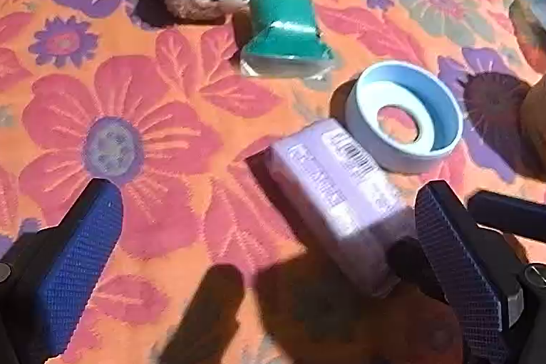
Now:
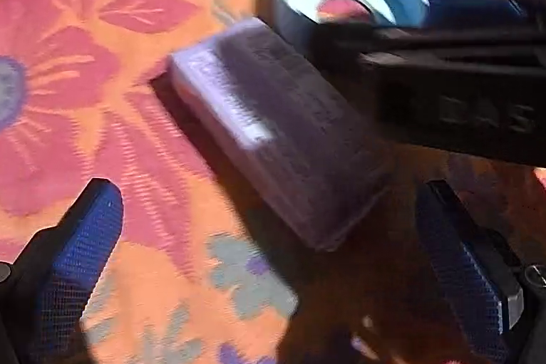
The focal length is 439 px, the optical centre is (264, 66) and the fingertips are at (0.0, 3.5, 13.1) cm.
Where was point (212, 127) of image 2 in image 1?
[298, 203]
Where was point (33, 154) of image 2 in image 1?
[152, 208]
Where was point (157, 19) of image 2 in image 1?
[250, 105]
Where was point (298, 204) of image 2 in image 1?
[359, 264]
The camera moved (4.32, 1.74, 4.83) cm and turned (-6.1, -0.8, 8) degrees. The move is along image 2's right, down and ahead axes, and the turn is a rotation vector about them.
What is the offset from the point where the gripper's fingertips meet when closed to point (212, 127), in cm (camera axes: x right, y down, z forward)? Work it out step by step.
In image 1: (298, 203)
Lens distortion: small
Without the rotation = (298, 203) rotated by (6.1, 0.8, -8) degrees = (318, 147)
Disparity in x = 318 - 212 = 106 px
Pixels from centre = 318 - 264 = 54 px
Depth = (focal length × move right - pixels from centre × move ahead) / disparity = (439 × 4.32 - 54 × 4.83) / 106 = (1896.48 - 260.82) / 106 = 1635.66 / 106 = 15.4 cm
Right of the camera = (x - centre x) × depth / focal length = (212 - 264) × 15.4 / 439 = -1.8 cm
Down from the camera = (y - centre y) × depth / focal length = (127 - 66) × 15.4 / 439 = 2.1 cm
Offset = (right, down, depth) - fingertips = (-1.8, 2.1, 15.4) - (0.0, 3.5, 13.1) = (-1.8, -1.4, 2.3) cm
Would the fingertips close on that exact spot? no
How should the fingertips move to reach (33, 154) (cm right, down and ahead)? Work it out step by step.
In image 1: (152, 208)
Lens distortion: too large to triangulate
Depth ≈ 13.8 cm
Right of the camera ≈ -8.2 cm
Down from the camera ≈ 3.1 cm
Offset = (right, down, depth) - fingertips = (-8.2, 3.1, 13.8) - (0.0, 3.5, 13.1) = (-8.2, -0.4, 0.7) cm
Would the fingertips close on that exact spot? no
